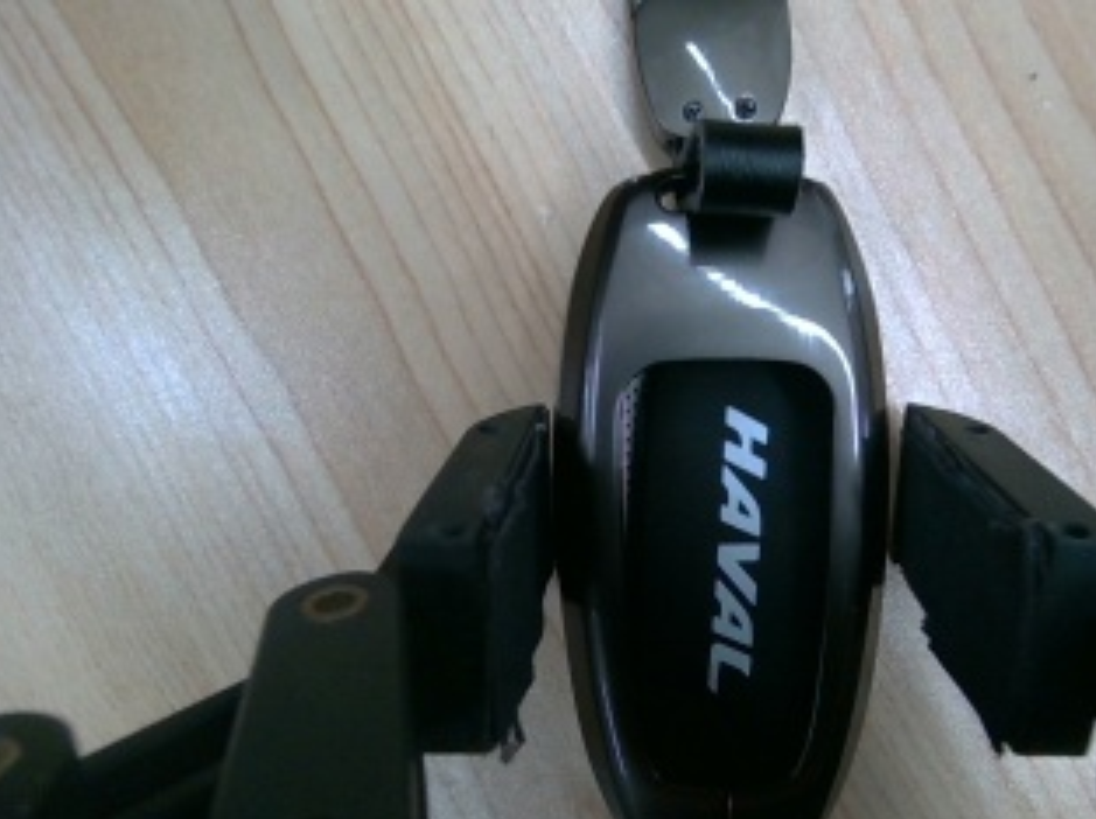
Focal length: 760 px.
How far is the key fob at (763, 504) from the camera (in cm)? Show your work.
Physical size: about 3.6 cm
Endpoints: (558, 504), (884, 504)
Size in pixels = 884 - 558 = 326 px
Depth = focal length * physical size / size in pixels = 760 * 3.6 / 326 = 8.4 cm
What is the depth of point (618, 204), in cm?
8.2
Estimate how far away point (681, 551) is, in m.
0.085
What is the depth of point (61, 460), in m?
0.109
